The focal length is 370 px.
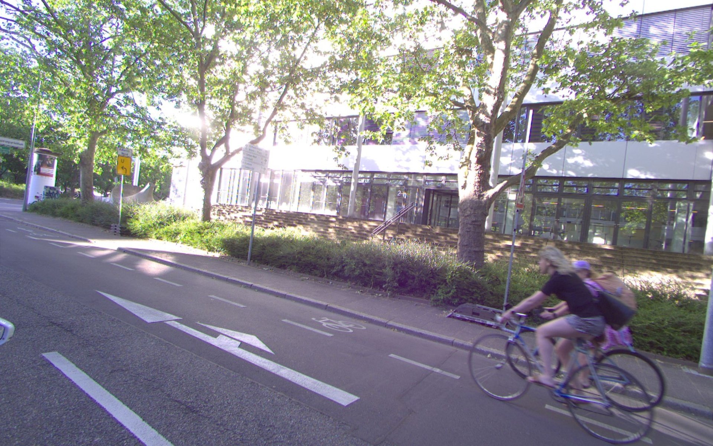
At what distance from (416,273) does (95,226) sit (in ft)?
53.0

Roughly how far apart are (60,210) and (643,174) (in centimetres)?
2927

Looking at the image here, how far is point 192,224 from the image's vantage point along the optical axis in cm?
1370

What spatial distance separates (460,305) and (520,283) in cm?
143

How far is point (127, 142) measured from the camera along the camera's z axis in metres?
21.2

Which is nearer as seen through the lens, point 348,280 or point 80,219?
point 348,280

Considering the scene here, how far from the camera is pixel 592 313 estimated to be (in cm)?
334

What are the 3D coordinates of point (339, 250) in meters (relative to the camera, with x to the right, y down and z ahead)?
(-0.52, 0.47, 10.10)

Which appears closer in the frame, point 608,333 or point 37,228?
point 608,333

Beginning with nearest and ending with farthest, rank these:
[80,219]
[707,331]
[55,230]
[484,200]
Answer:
[707,331] → [484,200] → [55,230] → [80,219]

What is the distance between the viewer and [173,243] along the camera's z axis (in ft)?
45.2

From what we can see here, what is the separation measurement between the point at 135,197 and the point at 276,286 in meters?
13.1

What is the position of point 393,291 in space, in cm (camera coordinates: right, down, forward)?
(87, 137, 887)

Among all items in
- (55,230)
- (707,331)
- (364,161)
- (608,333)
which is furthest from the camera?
(364,161)

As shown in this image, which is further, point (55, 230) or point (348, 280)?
point (55, 230)

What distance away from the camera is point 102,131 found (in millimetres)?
21601

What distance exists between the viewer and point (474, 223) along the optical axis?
8572 mm

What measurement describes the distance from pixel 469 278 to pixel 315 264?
4260 millimetres

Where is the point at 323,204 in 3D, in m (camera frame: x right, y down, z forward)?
(-2.50, -2.01, 26.62)

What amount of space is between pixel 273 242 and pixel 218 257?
2.15m

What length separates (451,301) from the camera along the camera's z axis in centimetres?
814

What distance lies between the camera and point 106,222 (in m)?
16.5

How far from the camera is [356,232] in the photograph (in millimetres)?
18004
